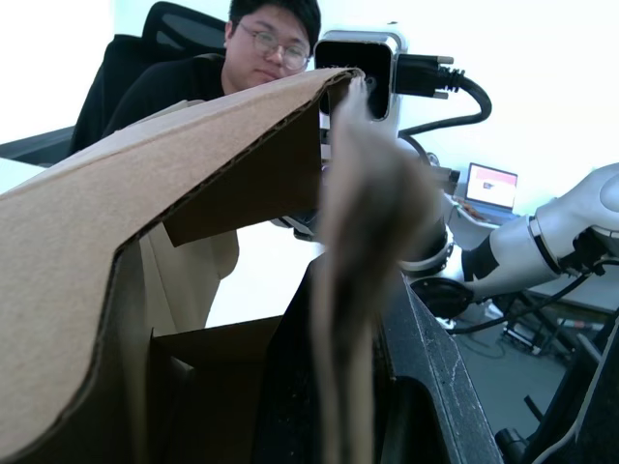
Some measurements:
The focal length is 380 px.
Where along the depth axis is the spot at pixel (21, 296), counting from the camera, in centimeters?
7.3 cm
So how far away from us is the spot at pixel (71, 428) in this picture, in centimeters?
6.8 cm
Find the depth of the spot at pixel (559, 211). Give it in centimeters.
33.1 cm
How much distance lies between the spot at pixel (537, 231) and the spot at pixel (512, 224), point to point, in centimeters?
2.8 cm
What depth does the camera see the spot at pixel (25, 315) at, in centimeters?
7.1 cm
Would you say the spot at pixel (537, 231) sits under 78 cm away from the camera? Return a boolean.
true
